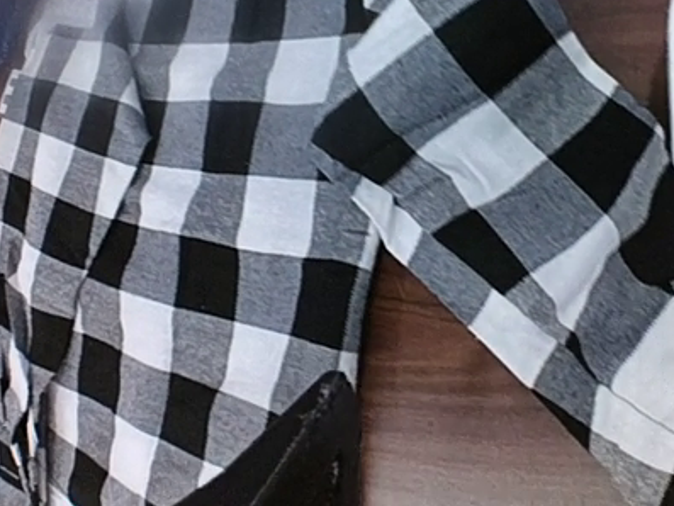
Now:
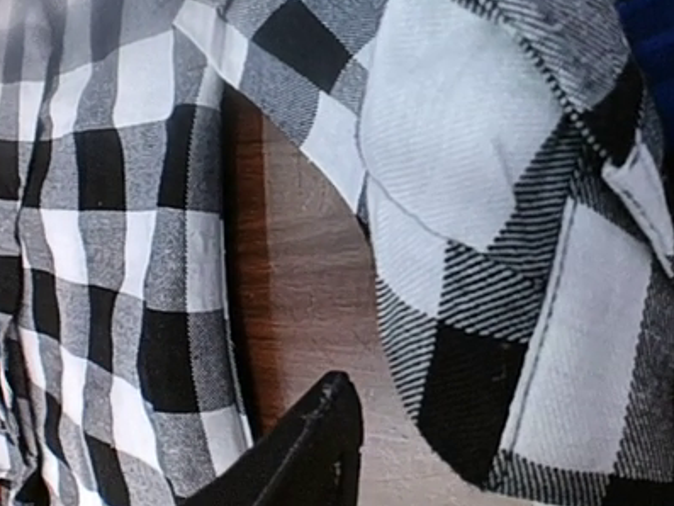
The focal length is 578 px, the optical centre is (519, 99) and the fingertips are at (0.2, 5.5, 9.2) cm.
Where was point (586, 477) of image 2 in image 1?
out of view
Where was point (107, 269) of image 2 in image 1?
[199, 364]
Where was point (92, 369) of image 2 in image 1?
[168, 449]
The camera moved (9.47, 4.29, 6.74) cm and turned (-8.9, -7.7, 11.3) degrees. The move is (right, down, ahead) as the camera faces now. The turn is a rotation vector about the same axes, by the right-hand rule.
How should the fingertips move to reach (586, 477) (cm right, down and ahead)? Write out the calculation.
Match in image 1: out of view, so can't triangulate
Depth by eye ~ 7.7 cm
Right of the camera ~ 1.1 cm
Down from the camera ~ 5.9 cm
From the fingertips = (right, down, depth) - fingertips = (1.1, 5.9, 7.7) - (0.2, 5.5, 9.2) = (0.9, 0.4, -1.5) cm
Between the fingers? yes
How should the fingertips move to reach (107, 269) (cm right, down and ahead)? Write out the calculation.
Match in image 1: (199, 364)
Lens distortion: too large to triangulate
Depth by eye ~ 21.6 cm
Right of the camera ~ -19.5 cm
Down from the camera ~ 8.0 cm
From the fingertips = (right, down, depth) - fingertips = (-19.5, 8.0, 21.6) - (0.2, 5.5, 9.2) = (-19.7, 2.5, 12.4) cm
Between the fingers? no
